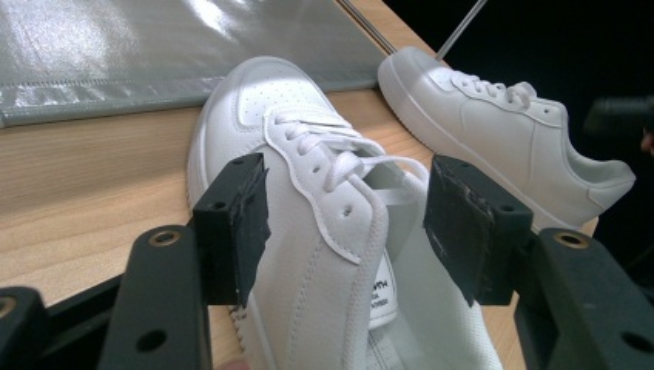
So how far away from us is the surface at (x=116, y=184) in this picture? (Unit: centimeters) Just the number. -> 18.8
The surface at (x=246, y=336) is how far from the surface at (x=364, y=275)? (Unit: centimeters) Just the number. -> 8.2
What's the distance from my viewpoint to the surface at (x=303, y=17)? (Unit: centimeters) Just the number. -> 42.6
The surface at (x=74, y=198) is how far from the camera? (Unit: centimeters) Just the number. -> 17.3
I need to know which is nearer the camera, the surface at (x=246, y=336) or the surface at (x=364, y=275). -> surface at (x=364, y=275)
Not the pixel distance, the real one: how far is the surface at (x=303, y=17) from the surface at (x=423, y=232)? (Unit: centimeters) Just the number. -> 36.3
At what distance from the camera does the surface at (x=423, y=232) appear? (Unit: centimeters) Just the number. -> 16.1
